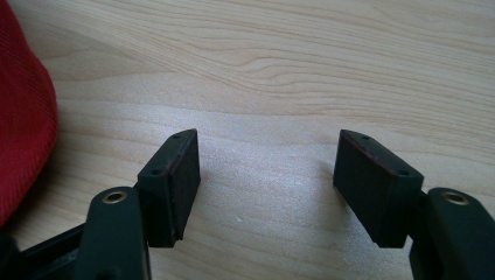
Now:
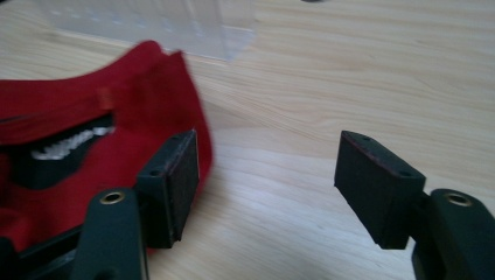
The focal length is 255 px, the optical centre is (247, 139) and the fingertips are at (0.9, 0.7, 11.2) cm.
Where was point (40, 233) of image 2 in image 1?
out of view
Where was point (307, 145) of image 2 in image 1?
[230, 97]
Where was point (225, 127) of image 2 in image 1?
[112, 75]
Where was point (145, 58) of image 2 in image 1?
out of view
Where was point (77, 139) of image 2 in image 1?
out of view
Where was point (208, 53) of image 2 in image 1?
out of view
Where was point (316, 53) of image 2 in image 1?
out of view
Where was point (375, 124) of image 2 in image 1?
[321, 65]
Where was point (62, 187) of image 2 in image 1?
out of view
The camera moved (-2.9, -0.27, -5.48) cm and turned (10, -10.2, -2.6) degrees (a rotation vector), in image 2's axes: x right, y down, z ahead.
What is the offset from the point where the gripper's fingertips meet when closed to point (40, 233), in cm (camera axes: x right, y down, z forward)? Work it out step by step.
Same point in image 1: out of view, so can't triangulate
Depth by eye ≈ 15.4 cm
Right of the camera ≈ -12.6 cm
Down from the camera ≈ 5.8 cm
Offset = (right, down, depth) - fingertips = (-12.6, 5.8, 15.4) - (0.9, 0.7, 11.2) = (-13.5, 5.1, 4.2) cm
Would closing now pinch that exact spot? no
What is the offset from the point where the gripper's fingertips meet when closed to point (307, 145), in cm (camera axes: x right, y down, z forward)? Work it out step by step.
Same point in image 1: (230, 97)
Lens distortion: small
With the camera's turn undone = (230, 97) rotated by (-10, 10.2, 2.6) degrees = (276, 142)
Shift in x = 276 - 307 = -31 px
Pixels from centre = 276 - 247 = 29 px
Depth = (focal length × move right - pixels from centre × move ahead) / shift = (255 × (-2.9) - 29 × (-5.48)) / (-31) = (-739.5 - (-158.92)) / (-31) = -580.58 / (-31) = 18.7 cm
Right of the camera = (x - centre x) × depth / focal length = (307 - 247) × 18.7 / 255 = 4.4 cm
Down from the camera = (y - centre y) × depth / focal length = (145 - 139) × 18.7 / 255 = 0.4 cm
Offset = (right, down, depth) - fingertips = (4.4, 0.4, 18.7) - (0.9, 0.7, 11.2) = (3.5, -0.3, 7.5) cm
Would closing now pinch that exact spot? no
